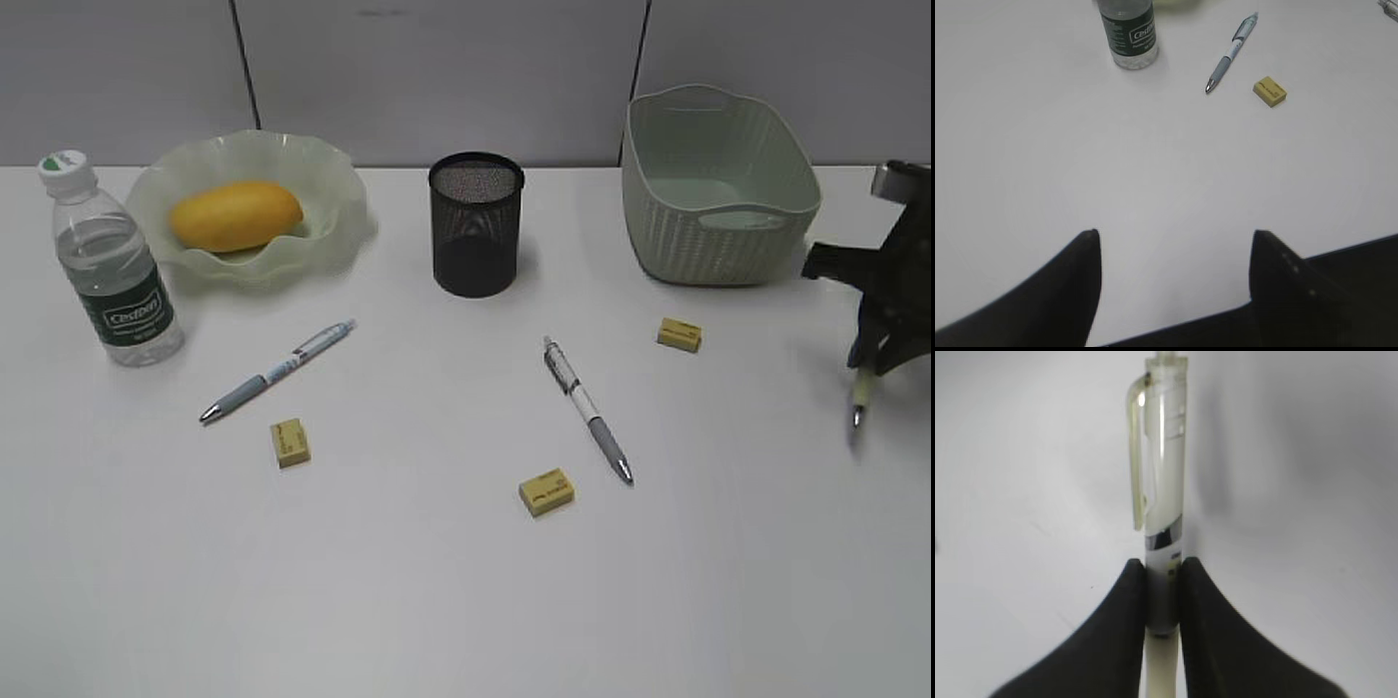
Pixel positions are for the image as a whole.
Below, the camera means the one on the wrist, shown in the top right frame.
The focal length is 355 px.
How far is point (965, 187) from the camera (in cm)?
37.2
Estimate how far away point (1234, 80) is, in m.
0.424
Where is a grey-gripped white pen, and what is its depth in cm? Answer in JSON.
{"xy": [1231, 53], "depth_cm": 43.2}
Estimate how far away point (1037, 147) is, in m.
0.392
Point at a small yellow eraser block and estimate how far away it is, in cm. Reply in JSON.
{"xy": [1270, 91], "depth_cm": 40.0}
